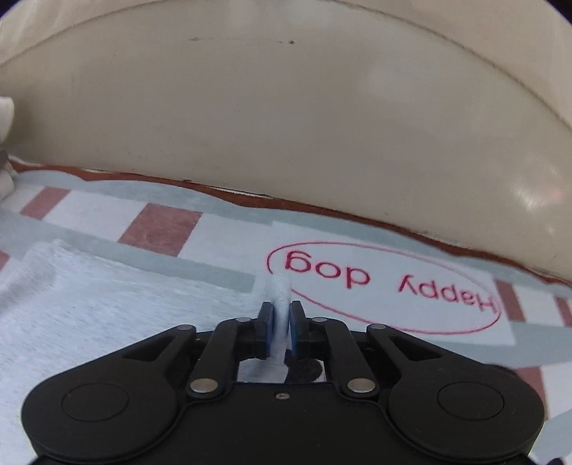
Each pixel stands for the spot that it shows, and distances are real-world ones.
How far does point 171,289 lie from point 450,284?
0.28 meters

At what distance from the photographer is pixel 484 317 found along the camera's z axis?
220 millimetres

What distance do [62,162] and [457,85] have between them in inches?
21.62

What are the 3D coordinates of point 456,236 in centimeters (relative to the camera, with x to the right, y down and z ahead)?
(23.4, -1.6, 29.7)

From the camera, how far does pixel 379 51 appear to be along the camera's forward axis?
0.590ft

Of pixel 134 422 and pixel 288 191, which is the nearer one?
pixel 134 422

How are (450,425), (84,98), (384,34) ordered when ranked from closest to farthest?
(450,425) < (384,34) < (84,98)

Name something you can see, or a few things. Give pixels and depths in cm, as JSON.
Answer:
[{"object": "checked sheet", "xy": [161, 229], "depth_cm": 24.3}, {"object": "beige padded wall", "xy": [286, 125], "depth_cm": 24.9}, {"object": "light grey garment", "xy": [118, 315], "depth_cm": 17.0}]

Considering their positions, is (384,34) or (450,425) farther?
(384,34)

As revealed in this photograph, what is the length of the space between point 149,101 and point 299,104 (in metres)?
0.17

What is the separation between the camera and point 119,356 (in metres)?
0.06

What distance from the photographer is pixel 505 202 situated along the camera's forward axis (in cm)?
24.8

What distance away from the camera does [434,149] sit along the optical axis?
0.765 feet

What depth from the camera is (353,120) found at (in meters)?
0.23

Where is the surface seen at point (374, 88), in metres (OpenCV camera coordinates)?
(0.088, -0.151, 0.207)

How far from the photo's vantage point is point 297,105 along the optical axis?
0.764ft

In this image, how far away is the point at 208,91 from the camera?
0.763 ft

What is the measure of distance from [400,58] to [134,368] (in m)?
0.28
